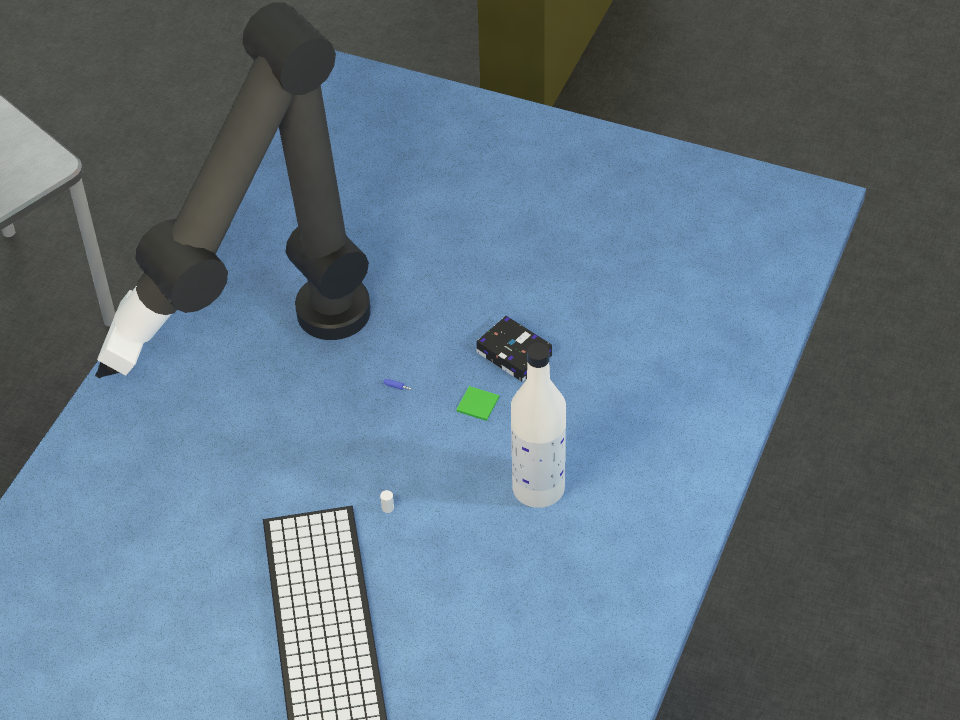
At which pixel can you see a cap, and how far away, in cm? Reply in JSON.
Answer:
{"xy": [387, 501], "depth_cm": 278.2}

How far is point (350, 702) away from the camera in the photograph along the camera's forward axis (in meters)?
2.585

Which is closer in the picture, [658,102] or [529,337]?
[529,337]

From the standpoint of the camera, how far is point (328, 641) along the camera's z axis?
2.644 metres

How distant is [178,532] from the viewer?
9.150 feet

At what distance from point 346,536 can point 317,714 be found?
287 mm

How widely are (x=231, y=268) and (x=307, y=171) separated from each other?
0.408 m

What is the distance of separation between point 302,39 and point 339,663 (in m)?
0.834

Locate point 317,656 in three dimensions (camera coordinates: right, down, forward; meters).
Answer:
(-0.219, 0.400, 2.629)

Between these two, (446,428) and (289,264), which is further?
(289,264)

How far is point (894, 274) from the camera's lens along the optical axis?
4.256 meters

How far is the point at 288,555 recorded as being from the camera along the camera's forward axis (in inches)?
107.79

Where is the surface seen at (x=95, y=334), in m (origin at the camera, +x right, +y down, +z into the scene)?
(-0.828, -0.055, 4.198)

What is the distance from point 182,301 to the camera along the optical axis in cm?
261.1

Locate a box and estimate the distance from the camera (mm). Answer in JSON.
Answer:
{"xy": [509, 346], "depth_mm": 2965}

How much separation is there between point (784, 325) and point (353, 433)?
0.689 m

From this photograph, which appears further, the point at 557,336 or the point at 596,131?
the point at 596,131

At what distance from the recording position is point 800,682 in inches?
141.70

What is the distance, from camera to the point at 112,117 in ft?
15.242
